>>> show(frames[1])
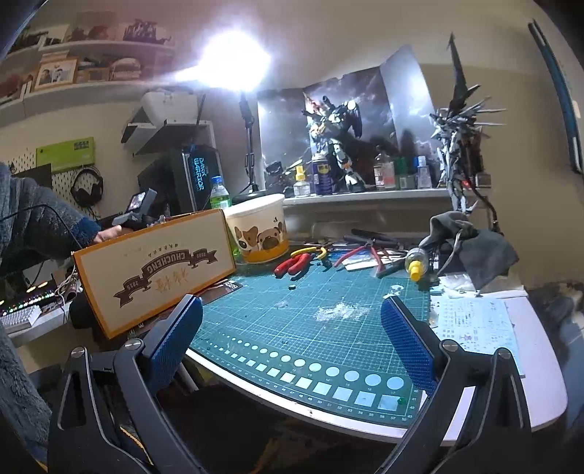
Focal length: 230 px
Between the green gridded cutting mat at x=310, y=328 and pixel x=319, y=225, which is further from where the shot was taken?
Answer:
pixel x=319, y=225
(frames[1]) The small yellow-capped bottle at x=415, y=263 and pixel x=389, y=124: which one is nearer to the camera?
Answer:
the small yellow-capped bottle at x=415, y=263
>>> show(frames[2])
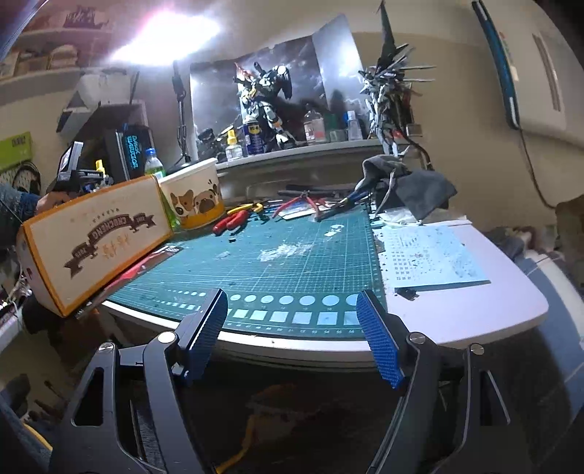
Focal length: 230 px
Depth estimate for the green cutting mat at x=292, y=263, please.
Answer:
28.9 cm
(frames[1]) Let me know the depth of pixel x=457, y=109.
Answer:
29.0 cm
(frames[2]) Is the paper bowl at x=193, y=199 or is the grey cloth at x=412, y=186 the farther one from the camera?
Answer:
the paper bowl
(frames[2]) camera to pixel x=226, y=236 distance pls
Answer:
43.9 cm
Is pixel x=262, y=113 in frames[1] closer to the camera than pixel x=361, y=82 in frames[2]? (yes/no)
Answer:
no
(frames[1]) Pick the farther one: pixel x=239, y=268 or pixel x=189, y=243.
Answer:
pixel x=239, y=268
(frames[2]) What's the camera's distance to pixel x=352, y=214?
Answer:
42.6 cm
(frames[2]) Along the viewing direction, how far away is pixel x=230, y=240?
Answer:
40.2 cm
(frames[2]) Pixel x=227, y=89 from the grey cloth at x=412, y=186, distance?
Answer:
65.1 cm
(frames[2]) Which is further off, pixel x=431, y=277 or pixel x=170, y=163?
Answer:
pixel x=170, y=163
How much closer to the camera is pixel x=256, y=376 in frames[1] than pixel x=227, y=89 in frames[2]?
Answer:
41.9 cm
